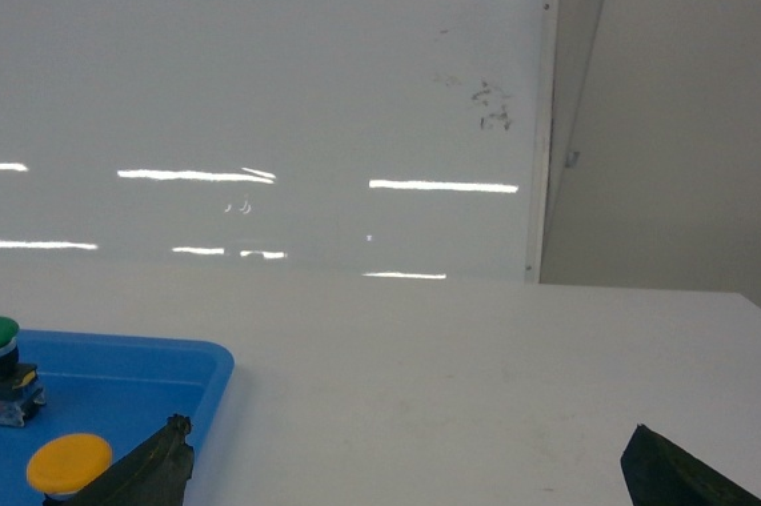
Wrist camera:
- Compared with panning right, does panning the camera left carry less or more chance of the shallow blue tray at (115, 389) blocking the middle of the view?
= more
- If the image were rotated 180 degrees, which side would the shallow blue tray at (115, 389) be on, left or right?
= right
